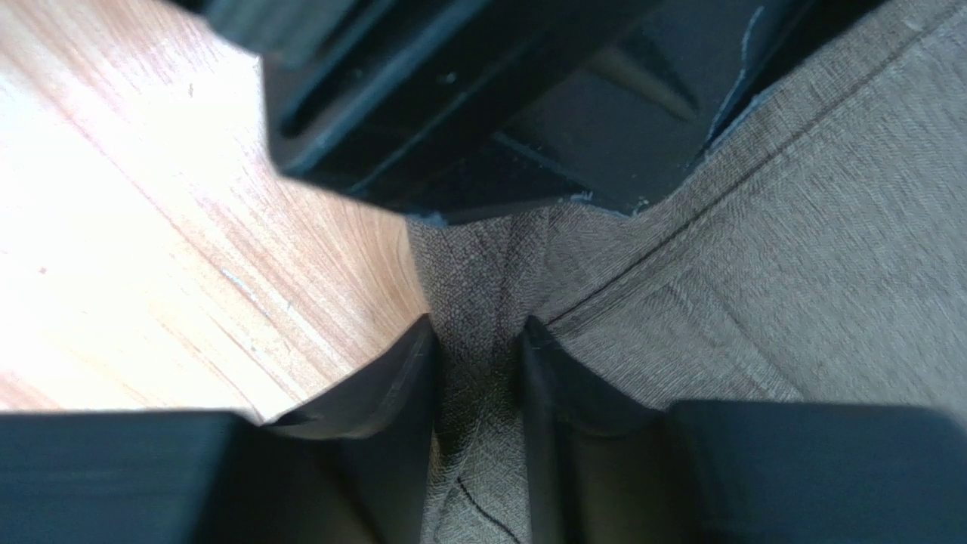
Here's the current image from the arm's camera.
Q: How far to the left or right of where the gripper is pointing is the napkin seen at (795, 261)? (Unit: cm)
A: 10.4 cm right.
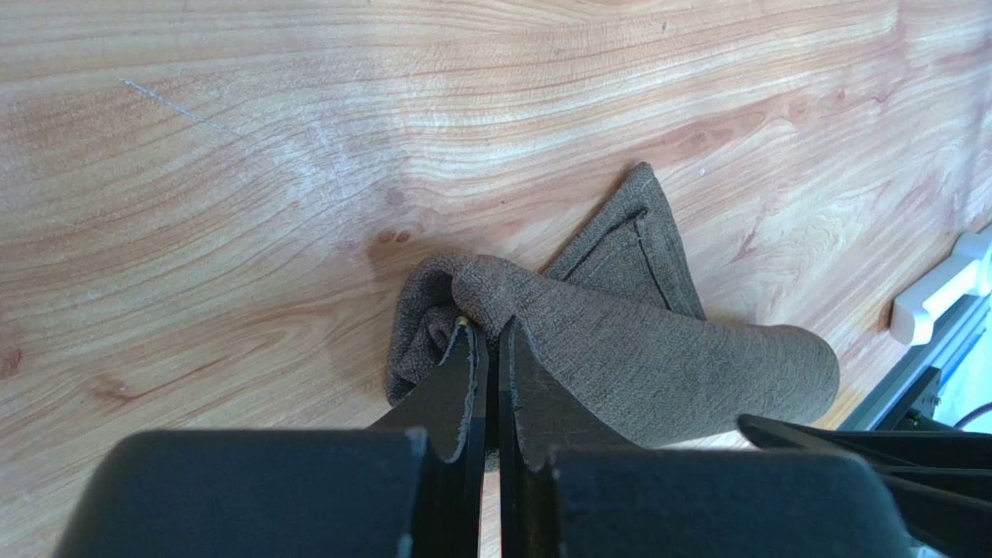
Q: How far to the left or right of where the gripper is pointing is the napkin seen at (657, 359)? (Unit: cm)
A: 6.1 cm right.
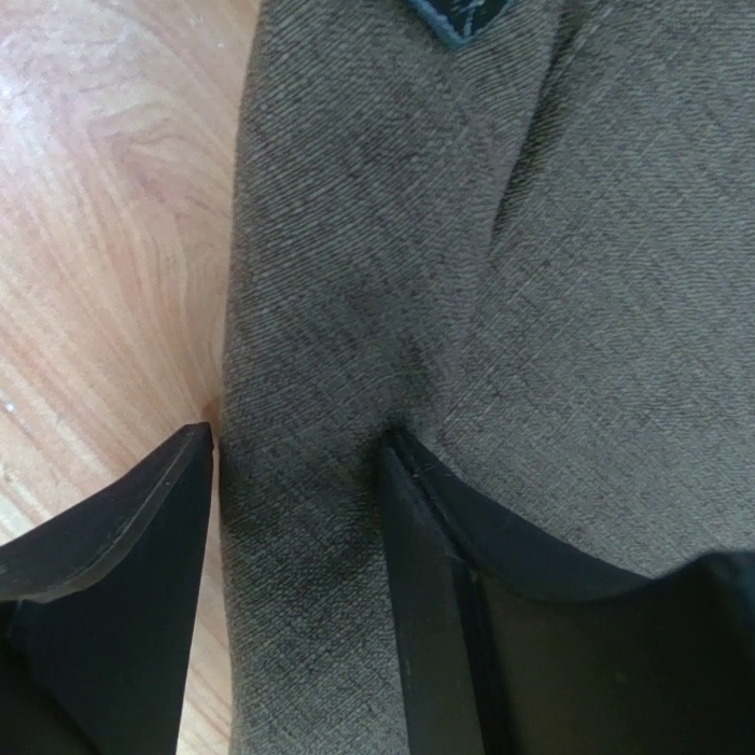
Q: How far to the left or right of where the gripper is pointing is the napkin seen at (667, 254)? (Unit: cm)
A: 8.3 cm right.
